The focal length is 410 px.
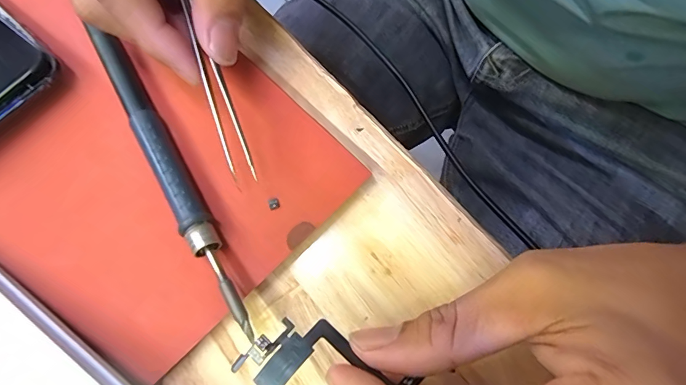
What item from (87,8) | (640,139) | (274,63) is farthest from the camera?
(640,139)

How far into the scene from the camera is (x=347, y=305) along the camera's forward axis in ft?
0.550

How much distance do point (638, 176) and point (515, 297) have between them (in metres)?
0.277

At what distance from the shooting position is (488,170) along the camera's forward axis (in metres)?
0.369

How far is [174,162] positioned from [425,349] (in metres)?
0.126

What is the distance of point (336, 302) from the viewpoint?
16.9 centimetres

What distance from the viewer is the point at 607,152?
0.334 m

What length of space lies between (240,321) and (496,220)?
0.280 metres

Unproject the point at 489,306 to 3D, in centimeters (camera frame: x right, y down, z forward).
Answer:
(4.5, 3.5, 12.6)

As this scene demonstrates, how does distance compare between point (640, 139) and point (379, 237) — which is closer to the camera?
point (379, 237)

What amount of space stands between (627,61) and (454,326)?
25.2 cm

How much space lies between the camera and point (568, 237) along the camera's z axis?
33.0cm

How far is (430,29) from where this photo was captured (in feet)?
1.235

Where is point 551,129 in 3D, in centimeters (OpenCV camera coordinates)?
(17.5, -5.3, 34.6)

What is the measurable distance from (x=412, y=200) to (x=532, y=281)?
6.7cm

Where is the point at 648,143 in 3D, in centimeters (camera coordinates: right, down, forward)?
(23.7, -3.8, 32.0)

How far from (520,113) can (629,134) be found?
0.268 feet

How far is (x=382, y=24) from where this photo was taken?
364mm

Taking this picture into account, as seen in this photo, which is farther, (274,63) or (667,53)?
(667,53)

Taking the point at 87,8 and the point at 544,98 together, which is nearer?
the point at 87,8

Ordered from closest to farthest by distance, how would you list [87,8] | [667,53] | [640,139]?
[87,8] < [667,53] < [640,139]

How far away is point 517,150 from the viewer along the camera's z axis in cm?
37.4

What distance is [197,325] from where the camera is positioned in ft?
0.538
